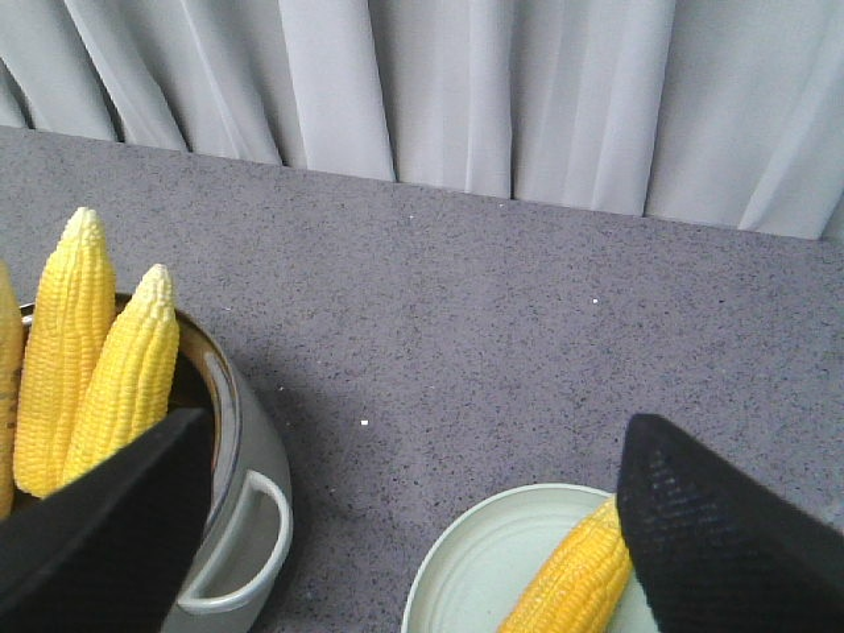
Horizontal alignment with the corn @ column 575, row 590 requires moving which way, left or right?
Looks like right.
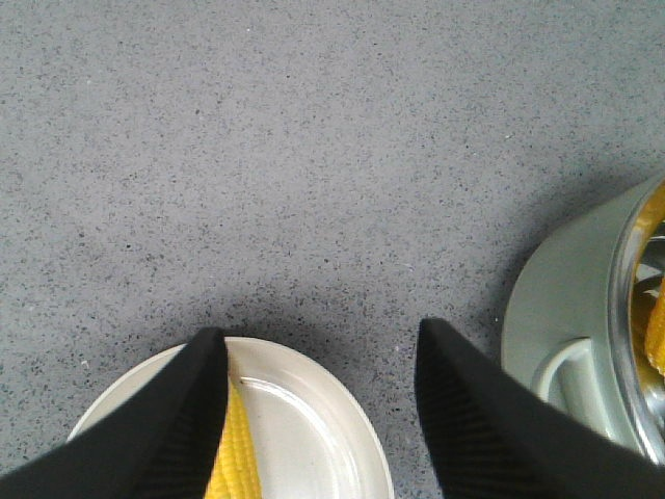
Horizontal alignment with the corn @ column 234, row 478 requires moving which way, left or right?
Looks like left.
